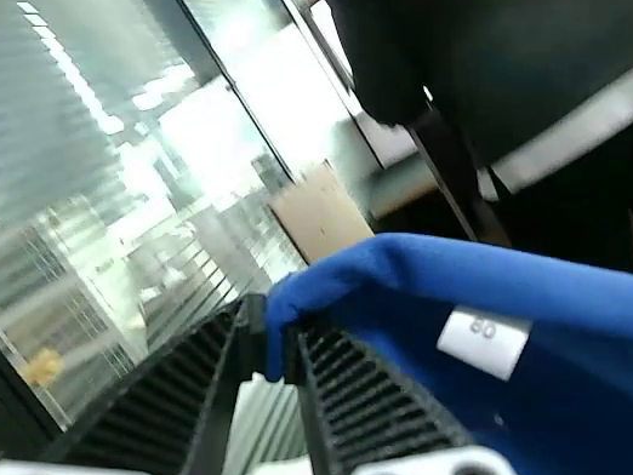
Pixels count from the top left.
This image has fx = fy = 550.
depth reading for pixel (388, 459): 8.2cm
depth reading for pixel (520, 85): 79.6cm
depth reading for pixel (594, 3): 74.1cm
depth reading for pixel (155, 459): 8.1cm
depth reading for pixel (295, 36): 244.0cm
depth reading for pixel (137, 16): 160.7cm
